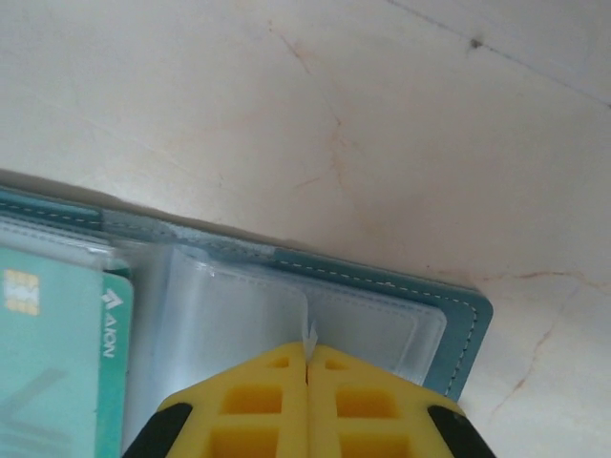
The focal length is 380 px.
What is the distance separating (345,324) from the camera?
3.88 inches

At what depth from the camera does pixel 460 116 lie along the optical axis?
83 millimetres

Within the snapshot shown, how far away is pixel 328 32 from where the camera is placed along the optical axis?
0.078 meters

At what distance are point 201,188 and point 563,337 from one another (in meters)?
0.103

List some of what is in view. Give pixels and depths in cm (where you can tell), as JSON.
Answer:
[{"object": "clear pocket leaf", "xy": [240, 316]}, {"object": "cover", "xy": [463, 320], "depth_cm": 9.8}]

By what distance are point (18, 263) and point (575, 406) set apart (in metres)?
0.152

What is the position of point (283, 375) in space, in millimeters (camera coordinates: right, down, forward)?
(-4, 29, 74)

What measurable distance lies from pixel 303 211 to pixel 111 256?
0.148 ft

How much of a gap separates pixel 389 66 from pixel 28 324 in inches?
4.07

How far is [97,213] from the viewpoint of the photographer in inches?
3.57

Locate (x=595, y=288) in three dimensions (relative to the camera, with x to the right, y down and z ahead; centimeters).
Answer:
(7.5, 1.5, 9.5)

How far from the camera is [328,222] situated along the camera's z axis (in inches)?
3.61

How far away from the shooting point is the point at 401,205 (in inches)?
3.53

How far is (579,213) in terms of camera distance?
0.089 metres

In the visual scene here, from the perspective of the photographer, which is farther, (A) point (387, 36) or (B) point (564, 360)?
(B) point (564, 360)

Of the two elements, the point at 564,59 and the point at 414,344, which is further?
the point at 414,344

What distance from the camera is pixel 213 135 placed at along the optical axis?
8.6 cm
